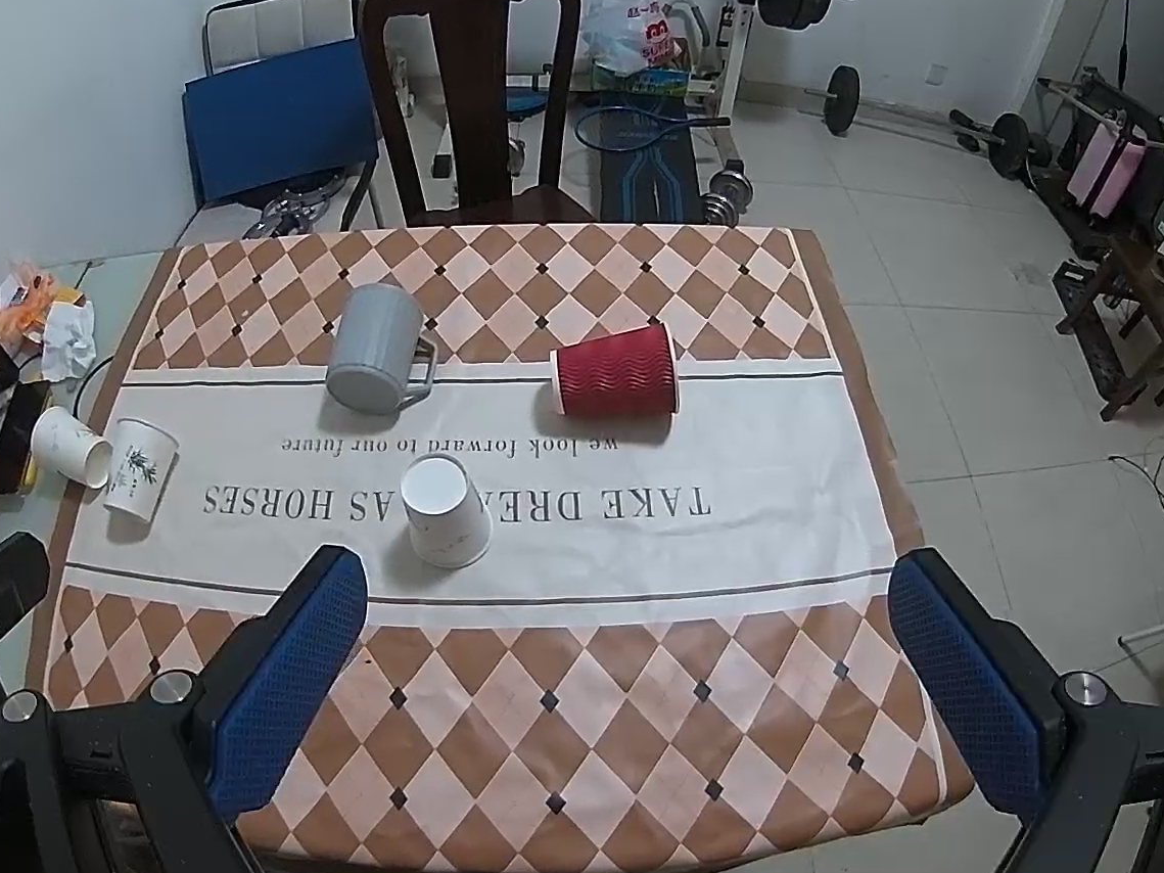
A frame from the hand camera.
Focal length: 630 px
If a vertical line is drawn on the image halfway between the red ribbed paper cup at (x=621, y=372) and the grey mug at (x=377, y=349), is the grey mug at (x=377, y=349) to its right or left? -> Left.
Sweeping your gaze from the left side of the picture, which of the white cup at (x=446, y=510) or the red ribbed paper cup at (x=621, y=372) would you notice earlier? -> The white cup.
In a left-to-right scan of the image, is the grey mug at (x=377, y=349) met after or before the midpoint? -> Before.
